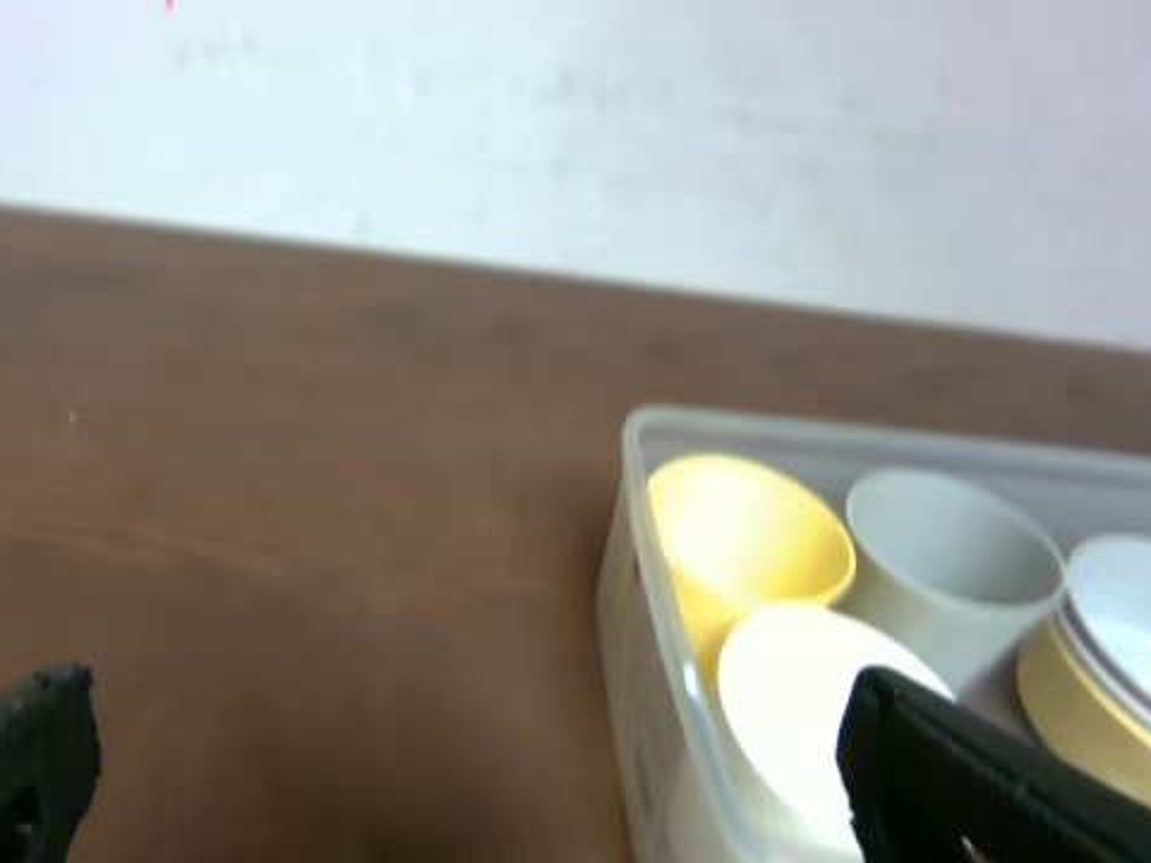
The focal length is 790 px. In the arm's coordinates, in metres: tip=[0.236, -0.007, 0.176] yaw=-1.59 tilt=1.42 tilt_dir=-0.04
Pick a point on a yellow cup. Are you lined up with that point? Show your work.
Yellow cup: pixel (754, 535)
Going straight down, the gripper lands: below the image
Error right in the image ≈ 0.134 m
Error up in the image ≈ 0.176 m
Image right, in the arm's axes = (cos(yaw), sin(yaw)) = (cos(-1.59), sin(-1.59)) = (-0.019, -1.000)
Image up, in the arm's axes = (-sin(yaw), cos(yaw)) = (1.000, -0.019)
Move = error right * image right + error up * image up = 0.134 * (-0.019, -1.000) + 0.176 * (1.000, -0.019) = (0.173, -0.137) m
Goal = tip + move = (0.236, -0.007) + (0.173, -0.137) = (0.409, -0.144) m
Length of the move = sqrt(0.173^2 + (-0.137)^2) = 0.221 m
Lined up (within 0.02 m)? 0.221 >= 0.02, so no
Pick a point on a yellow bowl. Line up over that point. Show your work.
Yellow bowl: pixel (1094, 734)
Going straight down, the gripper lands: below the image
Error right in the image ≈ 0.262 m
Error up in the image ≈ 0.119 m
Image right, in the arm's axes = (cos(yaw), sin(yaw)) = (cos(-1.59), sin(-1.59)) = (-0.019, -1.000)
Image up, in the arm's axes = (-sin(yaw), cos(yaw)) = (1.000, -0.019)
Move = error right * image right + error up * image up = 0.262 * (-0.019, -1.000) + 0.119 * (1.000, -0.019) = (0.114, -0.264) m
Goal = tip + move = (0.236, -0.007) + (0.114, -0.264) = (0.350, -0.271) m
Length of the move = sqrt(0.114^2 + (-0.264)^2) = 0.288 m
Lined up before the move (within 0.02 m)? 0.288 >= 0.02, so no
